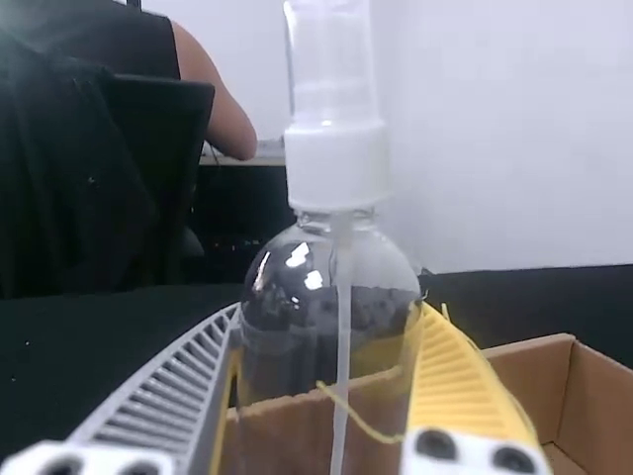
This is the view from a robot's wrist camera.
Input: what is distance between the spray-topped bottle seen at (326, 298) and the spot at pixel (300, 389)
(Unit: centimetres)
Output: Around 2.1 cm, point to point.
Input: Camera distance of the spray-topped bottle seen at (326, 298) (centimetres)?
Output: Approximately 9.5 cm.
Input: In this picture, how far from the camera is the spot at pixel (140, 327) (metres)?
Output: 0.287 m or so.
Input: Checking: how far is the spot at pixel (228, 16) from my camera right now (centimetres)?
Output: Maybe 169.6 cm.
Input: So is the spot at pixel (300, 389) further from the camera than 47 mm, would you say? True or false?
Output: True.
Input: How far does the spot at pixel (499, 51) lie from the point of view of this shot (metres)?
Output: Its depth is about 1.016 m.
